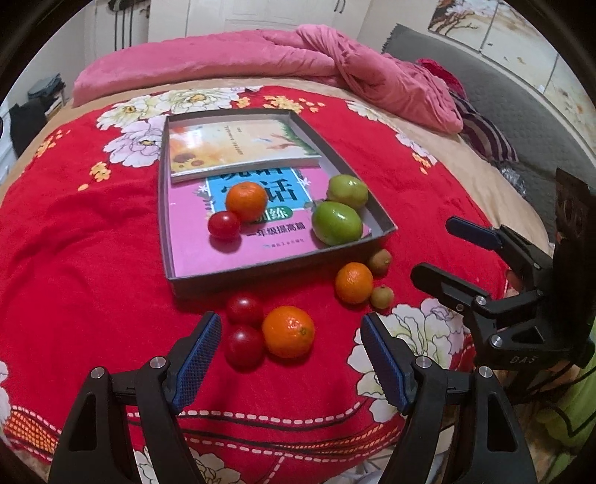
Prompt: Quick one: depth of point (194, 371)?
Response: about 3.1 inches

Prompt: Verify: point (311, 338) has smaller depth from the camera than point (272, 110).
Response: yes

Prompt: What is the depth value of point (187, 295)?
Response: about 6.6 inches

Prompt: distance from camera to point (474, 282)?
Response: about 9.9 inches

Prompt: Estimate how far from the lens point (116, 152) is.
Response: about 9.3 inches

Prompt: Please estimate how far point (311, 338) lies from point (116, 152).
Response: about 13.8 inches

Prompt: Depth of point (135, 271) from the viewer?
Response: about 6.7 inches

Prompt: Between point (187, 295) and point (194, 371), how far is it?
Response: about 4.0 inches

